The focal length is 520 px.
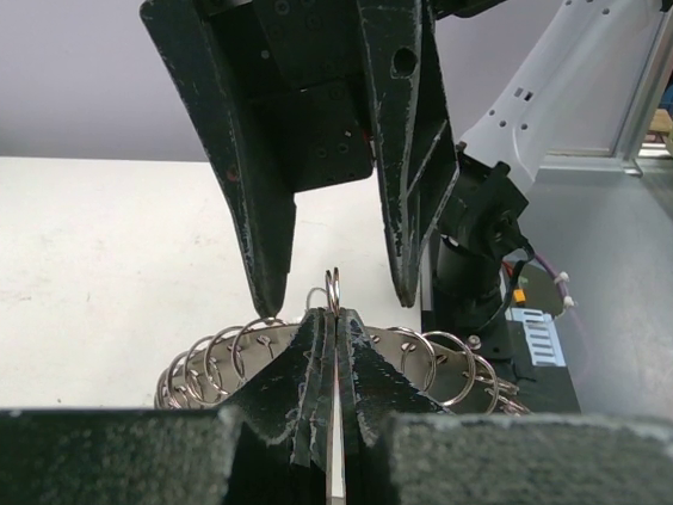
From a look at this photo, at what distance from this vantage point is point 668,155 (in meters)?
0.74

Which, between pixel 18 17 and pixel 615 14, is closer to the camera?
pixel 615 14

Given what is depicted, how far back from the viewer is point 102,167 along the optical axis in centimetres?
75.2

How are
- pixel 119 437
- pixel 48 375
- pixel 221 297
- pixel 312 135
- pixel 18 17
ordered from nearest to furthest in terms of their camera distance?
pixel 119 437 < pixel 312 135 < pixel 48 375 < pixel 221 297 < pixel 18 17

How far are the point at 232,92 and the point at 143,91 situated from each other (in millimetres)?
628

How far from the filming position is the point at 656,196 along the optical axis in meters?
0.67

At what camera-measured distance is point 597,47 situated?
0.41 metres

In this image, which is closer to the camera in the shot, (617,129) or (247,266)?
(247,266)

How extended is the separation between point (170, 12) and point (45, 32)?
66.3 centimetres

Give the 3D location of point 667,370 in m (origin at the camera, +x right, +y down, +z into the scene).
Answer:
(0.297, 0.106, 0.455)

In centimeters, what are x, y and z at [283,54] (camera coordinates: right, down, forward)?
(-2.0, -7.4, 19.4)

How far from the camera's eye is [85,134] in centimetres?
79.5

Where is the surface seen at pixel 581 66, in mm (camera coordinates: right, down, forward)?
(199, -151, 417)

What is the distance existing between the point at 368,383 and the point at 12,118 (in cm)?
89.1

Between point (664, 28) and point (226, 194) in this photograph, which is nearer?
point (226, 194)

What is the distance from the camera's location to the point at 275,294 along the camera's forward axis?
190 millimetres

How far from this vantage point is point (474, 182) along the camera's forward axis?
0.44 metres

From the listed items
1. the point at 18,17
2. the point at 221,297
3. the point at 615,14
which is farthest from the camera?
the point at 18,17

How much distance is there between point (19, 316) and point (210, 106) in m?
0.45

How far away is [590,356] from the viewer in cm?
46.9

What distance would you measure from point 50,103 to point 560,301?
29.45 inches

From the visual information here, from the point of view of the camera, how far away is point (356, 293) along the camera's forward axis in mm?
538

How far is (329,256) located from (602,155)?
1.439 feet
